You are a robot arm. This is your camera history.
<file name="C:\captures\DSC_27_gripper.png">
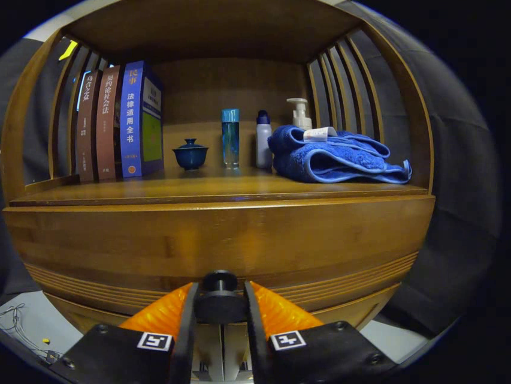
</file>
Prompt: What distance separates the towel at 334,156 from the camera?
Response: about 19.8 cm

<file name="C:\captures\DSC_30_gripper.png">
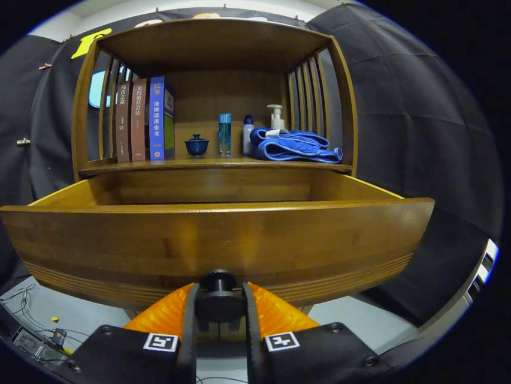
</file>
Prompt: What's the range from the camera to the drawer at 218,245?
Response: about 13.1 cm

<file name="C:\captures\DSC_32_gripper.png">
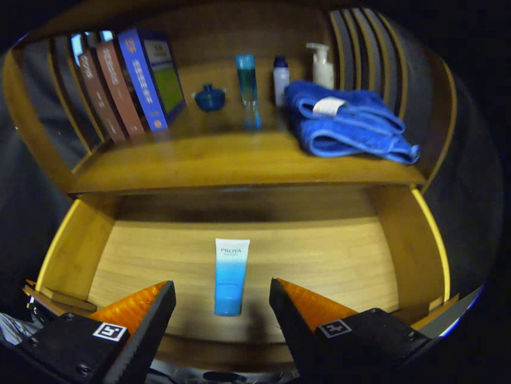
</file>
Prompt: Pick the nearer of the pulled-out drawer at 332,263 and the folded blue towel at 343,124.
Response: the folded blue towel

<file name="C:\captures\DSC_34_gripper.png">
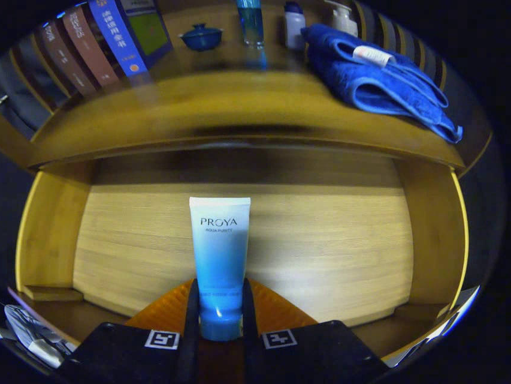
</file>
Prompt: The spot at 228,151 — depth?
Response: about 25.4 cm

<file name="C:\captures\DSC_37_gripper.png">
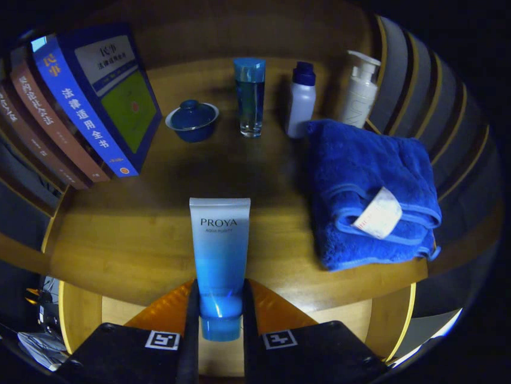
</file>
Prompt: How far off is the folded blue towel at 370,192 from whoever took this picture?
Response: about 15.4 cm

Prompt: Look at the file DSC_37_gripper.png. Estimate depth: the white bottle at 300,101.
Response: about 22.3 cm

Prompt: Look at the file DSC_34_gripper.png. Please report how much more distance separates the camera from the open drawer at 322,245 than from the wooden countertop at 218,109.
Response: about 6.6 cm

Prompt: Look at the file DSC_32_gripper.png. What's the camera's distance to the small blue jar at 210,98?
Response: about 34.1 cm

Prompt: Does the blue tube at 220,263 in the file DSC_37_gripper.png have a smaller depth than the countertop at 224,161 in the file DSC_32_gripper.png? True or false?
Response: true

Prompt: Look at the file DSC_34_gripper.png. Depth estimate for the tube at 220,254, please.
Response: about 11.3 cm

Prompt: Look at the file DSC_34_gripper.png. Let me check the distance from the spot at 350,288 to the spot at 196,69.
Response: about 35.1 cm

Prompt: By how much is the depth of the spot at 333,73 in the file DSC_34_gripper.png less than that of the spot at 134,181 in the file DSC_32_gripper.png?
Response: 7.9 cm

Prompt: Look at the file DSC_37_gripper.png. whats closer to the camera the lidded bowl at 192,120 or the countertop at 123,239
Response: the countertop

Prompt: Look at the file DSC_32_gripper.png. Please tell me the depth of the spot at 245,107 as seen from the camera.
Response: about 38.5 cm

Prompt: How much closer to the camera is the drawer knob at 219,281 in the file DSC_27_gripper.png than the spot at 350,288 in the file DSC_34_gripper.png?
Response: 5.8 cm

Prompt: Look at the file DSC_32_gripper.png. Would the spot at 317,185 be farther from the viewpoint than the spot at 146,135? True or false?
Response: false

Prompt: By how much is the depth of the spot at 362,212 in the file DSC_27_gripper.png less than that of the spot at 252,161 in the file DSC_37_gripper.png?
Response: 11.0 cm

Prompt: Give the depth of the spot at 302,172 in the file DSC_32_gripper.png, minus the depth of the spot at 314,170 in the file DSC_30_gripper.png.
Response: -24.8 cm

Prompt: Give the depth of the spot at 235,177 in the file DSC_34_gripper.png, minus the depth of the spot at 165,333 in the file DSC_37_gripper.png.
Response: 18.5 cm

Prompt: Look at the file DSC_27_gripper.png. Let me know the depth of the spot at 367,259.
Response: about 16.5 cm

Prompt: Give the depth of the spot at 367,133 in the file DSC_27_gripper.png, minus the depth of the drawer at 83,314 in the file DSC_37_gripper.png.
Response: 14.1 cm

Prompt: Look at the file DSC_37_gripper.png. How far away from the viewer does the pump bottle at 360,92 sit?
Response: about 20.5 cm

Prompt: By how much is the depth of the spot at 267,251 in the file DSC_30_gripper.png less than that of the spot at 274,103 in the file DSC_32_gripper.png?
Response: 26.1 cm

